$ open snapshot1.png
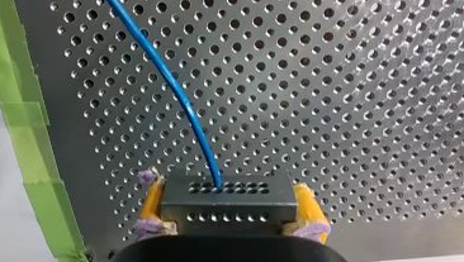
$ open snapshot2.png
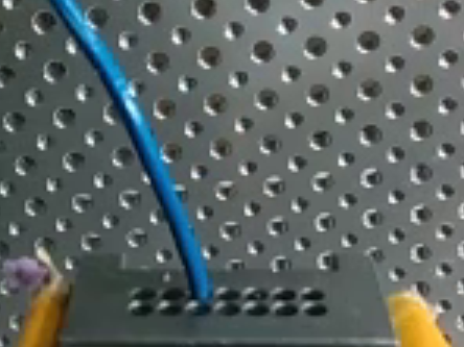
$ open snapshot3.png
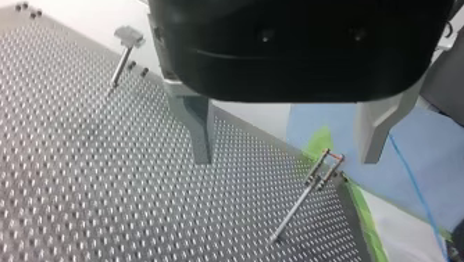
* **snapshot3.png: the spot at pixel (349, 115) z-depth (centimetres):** 135.1
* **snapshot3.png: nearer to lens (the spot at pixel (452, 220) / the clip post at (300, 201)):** clip post at (300, 201)
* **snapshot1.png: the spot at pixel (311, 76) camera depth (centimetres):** 35.6
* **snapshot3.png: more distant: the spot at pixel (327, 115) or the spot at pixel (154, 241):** spot at pixel (327, 115)
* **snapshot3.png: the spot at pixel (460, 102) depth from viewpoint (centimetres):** 143.9
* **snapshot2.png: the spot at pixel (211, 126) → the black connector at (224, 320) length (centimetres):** 25.3
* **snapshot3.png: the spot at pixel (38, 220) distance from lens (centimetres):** 45.0
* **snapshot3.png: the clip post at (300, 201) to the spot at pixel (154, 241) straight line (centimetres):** 22.3
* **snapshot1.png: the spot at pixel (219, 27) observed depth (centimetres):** 33.4
